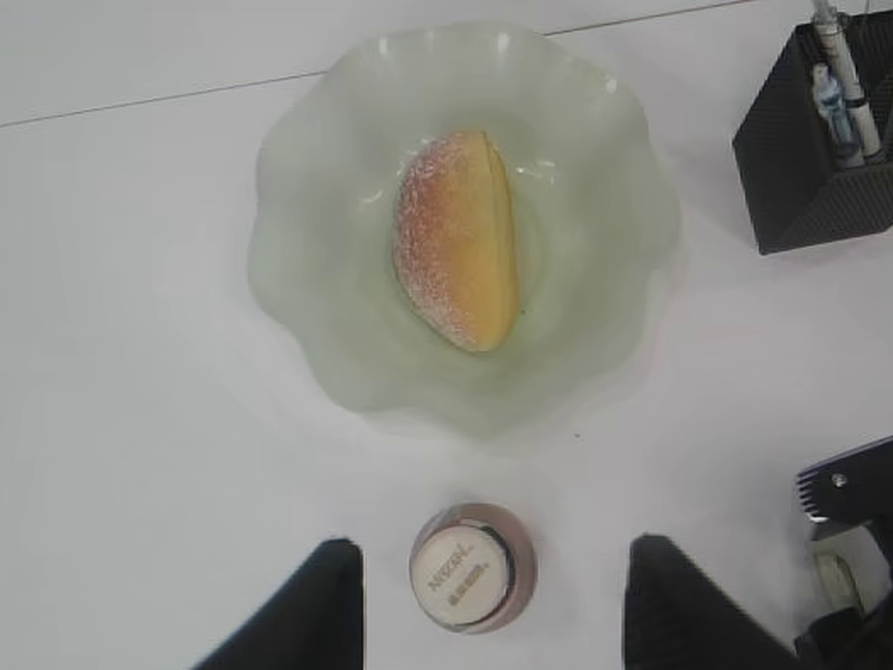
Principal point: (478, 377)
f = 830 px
Q1. In cm, what is the displacement from the camera's optical center to the bread? Use the axes x right, y down, z forward.
A1. (-1.3, -6.2, 41.1)

